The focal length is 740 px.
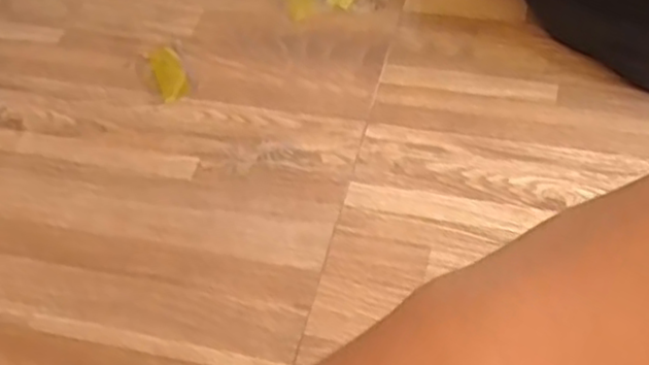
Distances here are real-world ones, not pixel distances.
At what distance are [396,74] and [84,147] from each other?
0.346 metres

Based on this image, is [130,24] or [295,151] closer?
[295,151]

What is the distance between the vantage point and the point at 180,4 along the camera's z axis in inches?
36.59

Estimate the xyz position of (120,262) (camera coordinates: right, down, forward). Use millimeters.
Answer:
(-195, 76, 727)

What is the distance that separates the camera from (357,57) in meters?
0.832

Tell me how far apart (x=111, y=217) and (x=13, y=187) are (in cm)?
12.2

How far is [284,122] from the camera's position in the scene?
79.7 centimetres

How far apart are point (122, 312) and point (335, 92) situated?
0.313 meters

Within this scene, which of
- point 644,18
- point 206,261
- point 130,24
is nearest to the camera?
point 644,18

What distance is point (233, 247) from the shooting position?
2.359 ft

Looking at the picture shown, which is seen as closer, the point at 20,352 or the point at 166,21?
the point at 20,352

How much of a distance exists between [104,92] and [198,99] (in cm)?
11.2

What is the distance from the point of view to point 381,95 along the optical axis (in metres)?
0.801

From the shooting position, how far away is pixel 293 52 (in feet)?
2.799

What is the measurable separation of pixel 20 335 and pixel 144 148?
8.70 inches

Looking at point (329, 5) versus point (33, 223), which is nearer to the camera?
point (33, 223)

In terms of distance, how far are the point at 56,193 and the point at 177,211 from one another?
137mm

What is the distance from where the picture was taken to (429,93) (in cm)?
79.8

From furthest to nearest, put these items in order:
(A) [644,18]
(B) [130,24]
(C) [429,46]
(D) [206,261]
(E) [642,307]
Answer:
(B) [130,24]
(C) [429,46]
(D) [206,261]
(A) [644,18]
(E) [642,307]

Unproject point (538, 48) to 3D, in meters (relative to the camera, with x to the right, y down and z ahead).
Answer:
(0.233, -0.146, 0.799)

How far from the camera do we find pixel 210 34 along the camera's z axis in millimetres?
895

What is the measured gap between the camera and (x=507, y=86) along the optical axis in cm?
78.2

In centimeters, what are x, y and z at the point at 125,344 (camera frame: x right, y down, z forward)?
(-17.8, 14.5, 68.2)
